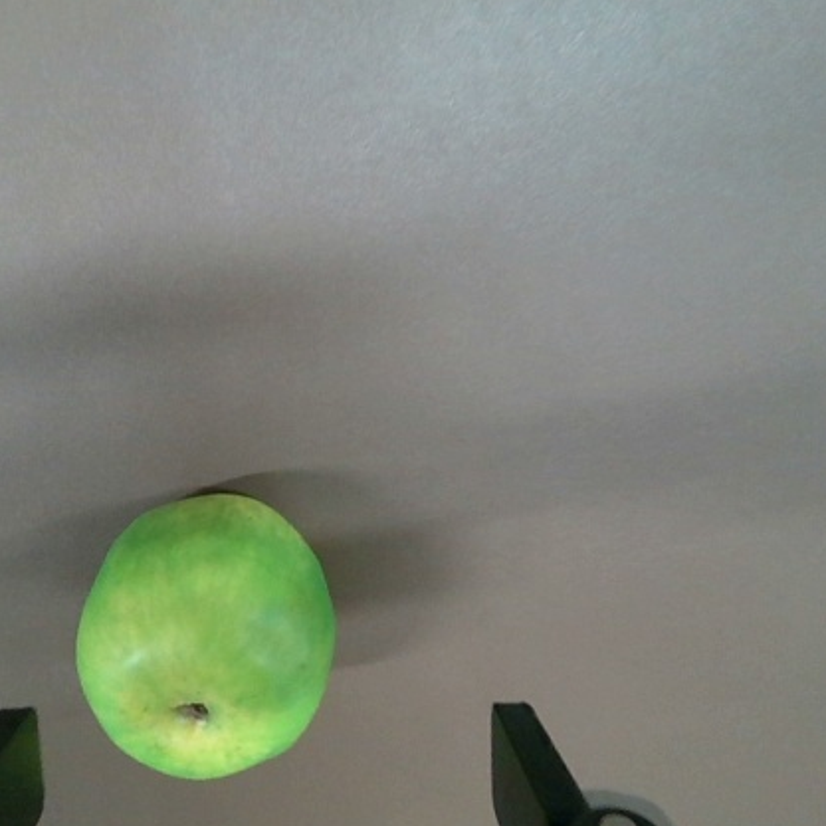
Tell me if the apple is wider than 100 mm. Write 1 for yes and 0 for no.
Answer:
0
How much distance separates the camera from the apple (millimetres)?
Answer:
203 mm
